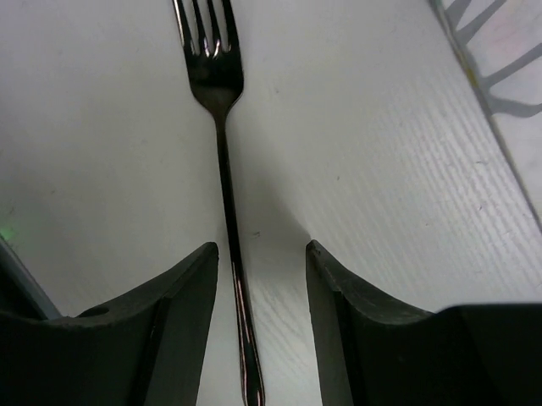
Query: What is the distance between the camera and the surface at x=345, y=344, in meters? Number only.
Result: 0.070
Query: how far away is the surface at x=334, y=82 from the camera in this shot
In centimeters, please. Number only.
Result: 13.7
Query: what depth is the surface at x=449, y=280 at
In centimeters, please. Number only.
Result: 15.0
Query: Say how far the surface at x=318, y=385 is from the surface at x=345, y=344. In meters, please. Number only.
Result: 0.121
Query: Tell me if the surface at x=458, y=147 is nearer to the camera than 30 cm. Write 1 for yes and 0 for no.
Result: 1
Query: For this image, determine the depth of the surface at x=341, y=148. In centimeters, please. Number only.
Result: 14.3
